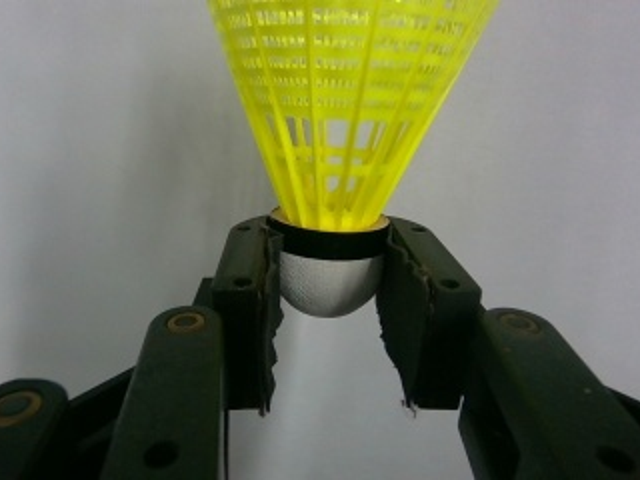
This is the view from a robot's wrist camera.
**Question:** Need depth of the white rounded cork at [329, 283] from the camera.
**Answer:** The camera is 83 mm from the white rounded cork at [329, 283].

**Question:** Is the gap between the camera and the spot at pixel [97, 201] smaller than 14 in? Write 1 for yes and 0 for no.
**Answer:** 1

